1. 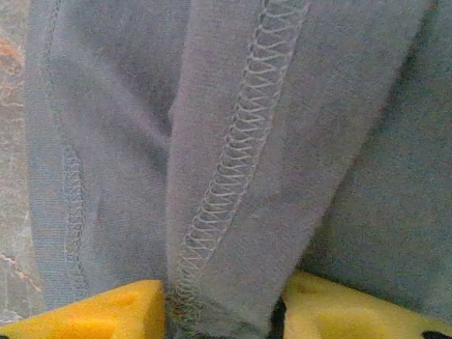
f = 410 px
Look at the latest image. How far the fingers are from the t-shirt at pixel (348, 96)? 5.4cm
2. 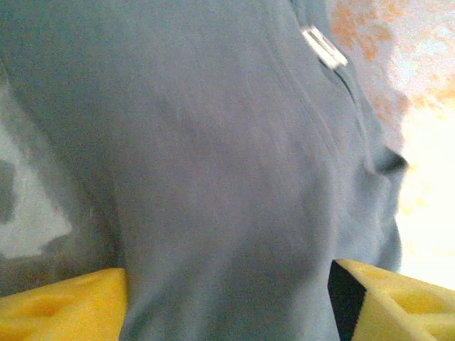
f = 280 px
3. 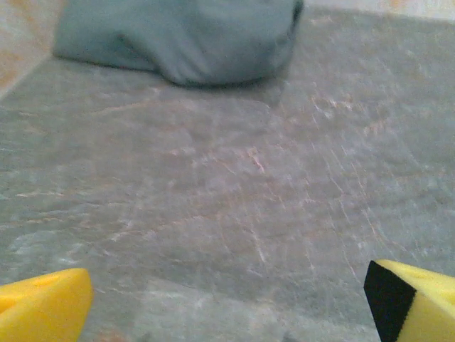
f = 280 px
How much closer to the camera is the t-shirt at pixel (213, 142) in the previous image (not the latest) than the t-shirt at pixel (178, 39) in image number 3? 14.8cm
